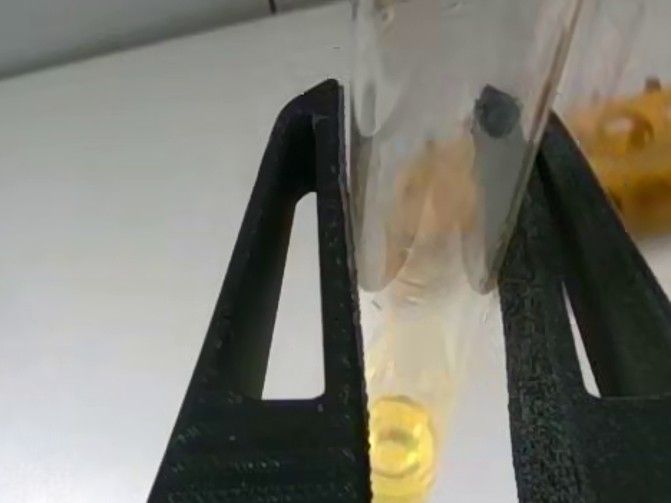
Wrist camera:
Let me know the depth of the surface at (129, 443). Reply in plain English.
19 in or so.
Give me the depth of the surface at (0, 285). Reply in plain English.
The depth is 21 in.
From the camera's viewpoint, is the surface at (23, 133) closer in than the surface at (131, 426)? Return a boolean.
False
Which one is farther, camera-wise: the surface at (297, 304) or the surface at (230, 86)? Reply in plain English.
Looks like the surface at (230, 86).
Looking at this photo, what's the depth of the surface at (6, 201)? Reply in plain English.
I'd say 22 in.
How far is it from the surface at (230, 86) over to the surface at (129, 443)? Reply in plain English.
9 in
